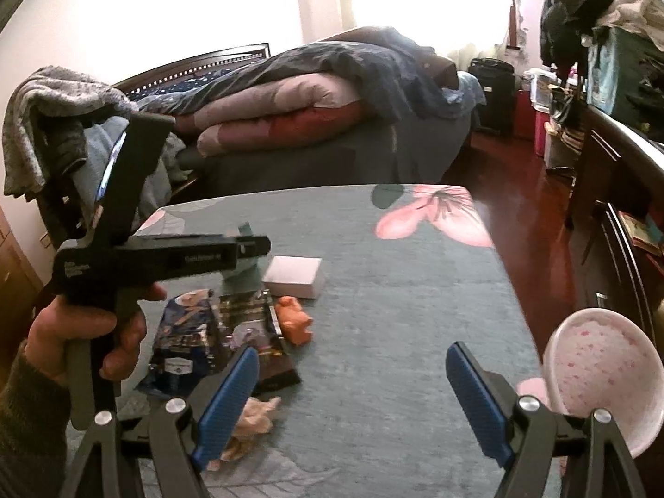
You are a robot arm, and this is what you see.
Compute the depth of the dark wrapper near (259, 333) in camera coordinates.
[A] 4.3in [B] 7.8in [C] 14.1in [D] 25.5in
B
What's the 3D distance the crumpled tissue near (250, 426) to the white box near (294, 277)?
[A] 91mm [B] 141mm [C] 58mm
B
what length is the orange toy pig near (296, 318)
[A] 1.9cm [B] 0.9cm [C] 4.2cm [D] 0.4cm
C
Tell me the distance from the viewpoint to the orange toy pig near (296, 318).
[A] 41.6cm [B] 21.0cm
B
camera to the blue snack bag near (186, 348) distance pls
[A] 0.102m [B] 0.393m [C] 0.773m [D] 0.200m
D
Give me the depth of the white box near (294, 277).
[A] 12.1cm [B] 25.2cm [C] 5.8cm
B
